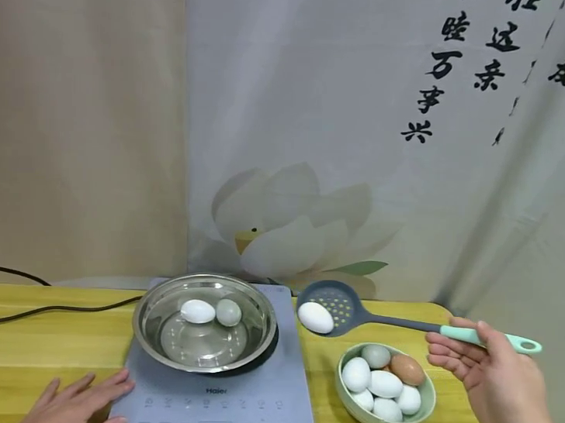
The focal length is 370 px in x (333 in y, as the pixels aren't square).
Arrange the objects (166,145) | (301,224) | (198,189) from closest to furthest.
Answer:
(166,145), (198,189), (301,224)

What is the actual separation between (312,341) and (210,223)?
1.034 feet

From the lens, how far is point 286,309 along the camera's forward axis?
0.67 metres

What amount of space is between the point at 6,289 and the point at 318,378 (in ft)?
1.96

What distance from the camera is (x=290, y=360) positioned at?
58.8cm

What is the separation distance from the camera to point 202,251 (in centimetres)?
69.7

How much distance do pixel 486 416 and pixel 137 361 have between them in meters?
0.46

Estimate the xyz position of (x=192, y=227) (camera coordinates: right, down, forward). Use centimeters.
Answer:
(-16.3, 3.2, 66.1)

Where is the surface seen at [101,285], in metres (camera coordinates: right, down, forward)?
(-0.353, 0.159, 0.700)

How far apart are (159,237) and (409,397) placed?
0.51 meters

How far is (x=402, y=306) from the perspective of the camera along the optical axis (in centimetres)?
84.2

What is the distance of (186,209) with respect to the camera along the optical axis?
637mm

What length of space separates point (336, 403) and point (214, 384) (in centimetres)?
20.7

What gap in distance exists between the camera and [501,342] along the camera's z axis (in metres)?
0.40

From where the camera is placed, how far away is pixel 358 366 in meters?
0.57

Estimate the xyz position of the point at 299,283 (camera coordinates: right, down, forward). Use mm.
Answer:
(36, 172, 796)

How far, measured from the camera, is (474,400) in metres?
0.41

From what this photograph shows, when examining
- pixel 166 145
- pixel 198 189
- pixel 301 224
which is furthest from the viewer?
pixel 301 224

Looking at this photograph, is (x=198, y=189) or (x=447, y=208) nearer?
(x=198, y=189)

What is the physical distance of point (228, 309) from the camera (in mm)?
613

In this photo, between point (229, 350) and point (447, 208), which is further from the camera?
point (447, 208)

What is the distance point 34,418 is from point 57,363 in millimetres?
158
